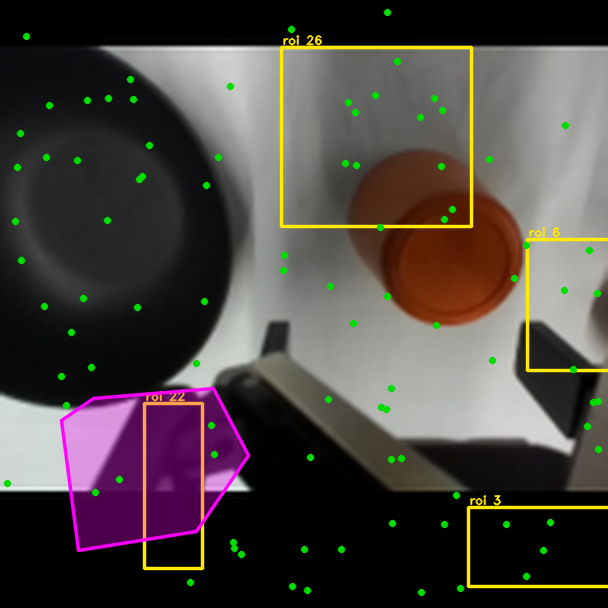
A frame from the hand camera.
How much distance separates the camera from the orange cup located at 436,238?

16.5 centimetres

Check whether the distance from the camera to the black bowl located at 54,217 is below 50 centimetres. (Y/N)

Y

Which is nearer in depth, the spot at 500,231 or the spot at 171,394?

the spot at 171,394

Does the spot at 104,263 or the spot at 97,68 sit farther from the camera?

the spot at 104,263

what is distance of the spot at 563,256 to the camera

24.5 centimetres

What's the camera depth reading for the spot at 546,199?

23.4 centimetres

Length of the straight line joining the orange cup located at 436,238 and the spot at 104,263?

19.9 centimetres

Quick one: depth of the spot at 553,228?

23.9 centimetres

